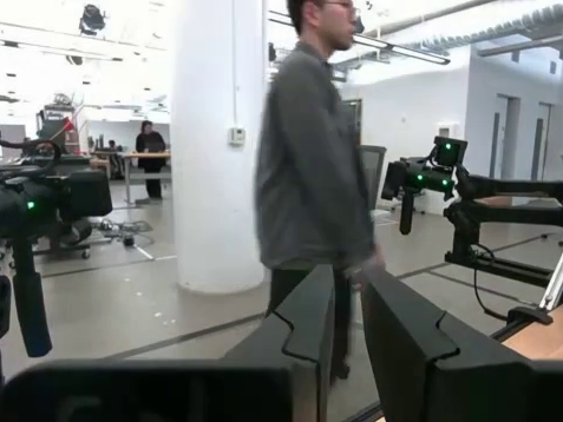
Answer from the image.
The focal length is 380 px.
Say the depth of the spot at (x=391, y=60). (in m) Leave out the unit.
5.70
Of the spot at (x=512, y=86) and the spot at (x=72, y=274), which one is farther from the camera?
spot at (x=512, y=86)
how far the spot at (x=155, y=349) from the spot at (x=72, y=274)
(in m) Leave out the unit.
1.65
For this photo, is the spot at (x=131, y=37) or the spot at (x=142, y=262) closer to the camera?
spot at (x=142, y=262)
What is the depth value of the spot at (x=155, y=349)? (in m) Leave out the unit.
2.17
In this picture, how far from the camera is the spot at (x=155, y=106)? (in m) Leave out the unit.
5.54
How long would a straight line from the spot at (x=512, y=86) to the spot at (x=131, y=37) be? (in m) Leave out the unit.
5.43
